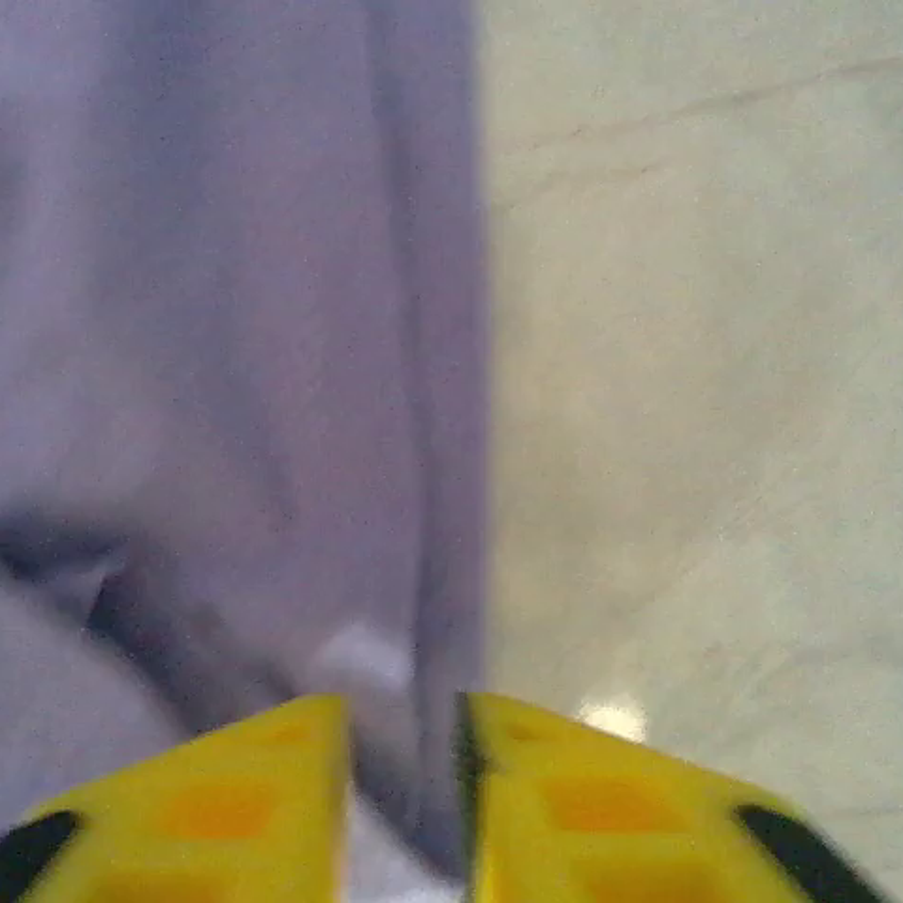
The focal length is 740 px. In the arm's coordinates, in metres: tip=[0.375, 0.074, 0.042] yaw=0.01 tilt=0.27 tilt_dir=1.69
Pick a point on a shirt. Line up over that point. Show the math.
Shirt: pixel (136, 281)
Spot straight below the gripper: (408, 633)
Offset right in the image ≈ -0.040 m
Offset up in the image ≈ 0.057 m
Image right, in the arm's axes = (cos(yaw), sin(yaw)) = (cos(0.01), sin(0.01)) = (1.000, 0.010)
Image up, in the arm's axes = (-sin(yaw), cos(yaw)) = (-0.010, 1.000)
Move = offset right × image right + offset up × image up = -0.040 × (1.000, 0.010) + 0.057 × (-0.010, 1.000) = (-0.041, 0.057) m
Goal = tip + move = (0.375, 0.074) + (-0.041, 0.057) = (0.334, 0.131) m
Length of the move = √((-0.041)² + 0.057²) = 0.070 m
Lined up before moving (within 0.02 m)? 0.070 ≥ 0.02, so no
